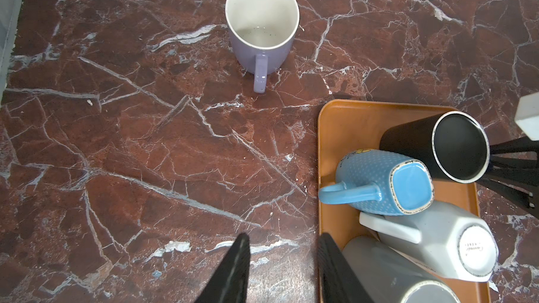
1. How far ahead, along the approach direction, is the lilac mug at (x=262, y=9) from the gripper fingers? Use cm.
The lilac mug at (x=262, y=9): 25.8 cm.
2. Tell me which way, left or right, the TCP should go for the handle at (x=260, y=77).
Should be left.
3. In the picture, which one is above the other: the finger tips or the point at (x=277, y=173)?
In the picture, the point at (x=277, y=173) is above the finger tips.
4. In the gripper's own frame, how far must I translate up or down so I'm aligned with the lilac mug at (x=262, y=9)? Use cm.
The gripper should go 10.4 cm up.
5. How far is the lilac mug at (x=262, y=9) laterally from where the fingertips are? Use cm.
2.6 cm left, approximately.
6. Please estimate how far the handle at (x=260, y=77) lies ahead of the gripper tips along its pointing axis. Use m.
Close to 0.181 m.
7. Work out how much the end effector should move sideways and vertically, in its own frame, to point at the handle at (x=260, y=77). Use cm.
It's 2.5 cm left and 3.3 cm up.
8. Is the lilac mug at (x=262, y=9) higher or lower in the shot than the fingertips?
The lilac mug at (x=262, y=9) is higher in the shot.
